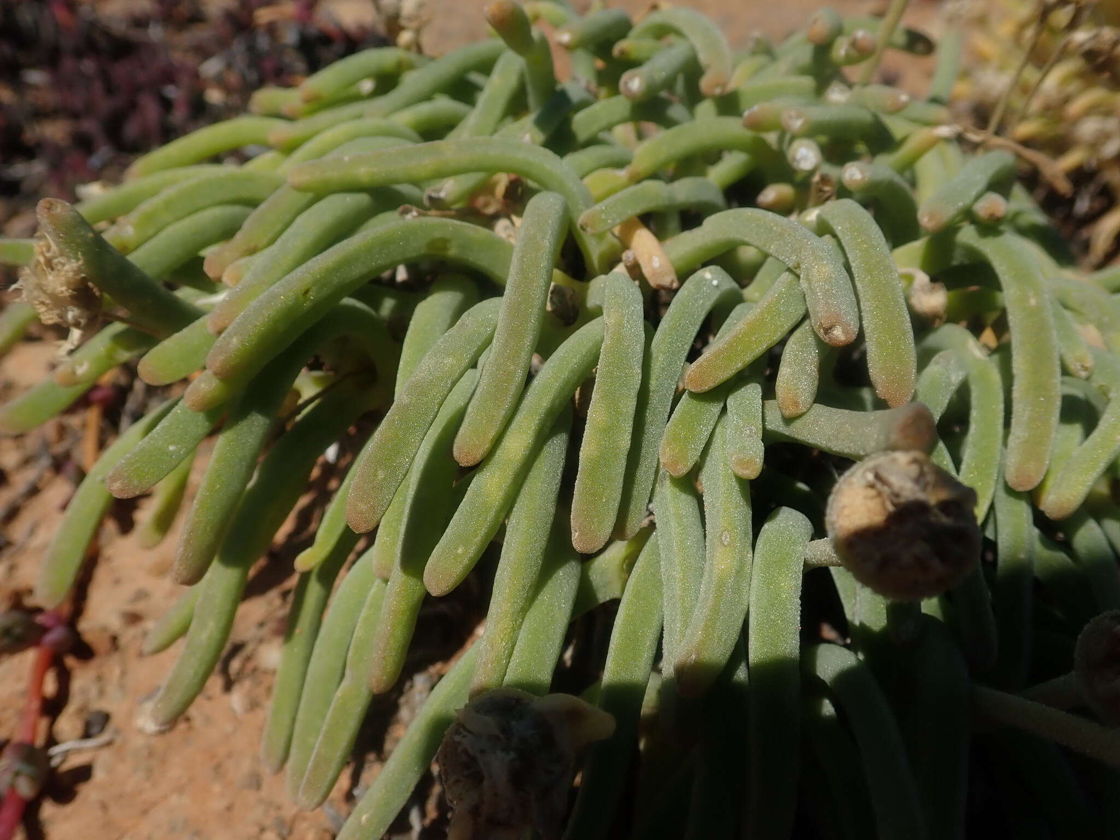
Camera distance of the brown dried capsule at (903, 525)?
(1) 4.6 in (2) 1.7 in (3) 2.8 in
(3)
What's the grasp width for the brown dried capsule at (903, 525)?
0.4 in
